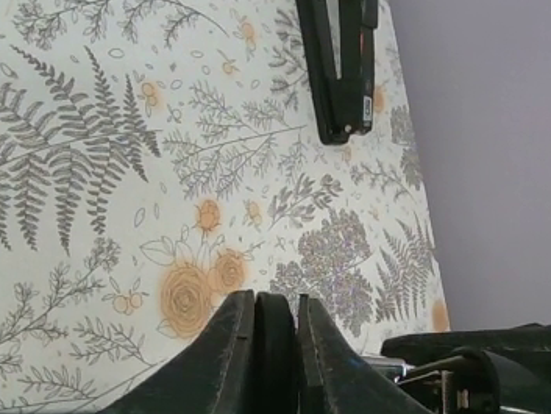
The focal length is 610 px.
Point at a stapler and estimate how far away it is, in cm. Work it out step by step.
Location: (342, 97)
Opposite edges: (305, 51), (373, 40)
Size in the image = sqrt((373 - 305)^2 + (51 - 40)^2) = 69 px
Real size ≈ 5.5 cm
Distance from the camera = focal length * real size / size in the image = 610 * 5.5 / 69 = 48.6 cm
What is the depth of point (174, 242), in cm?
35.7
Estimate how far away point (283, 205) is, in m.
0.45
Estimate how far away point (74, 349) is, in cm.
29.6
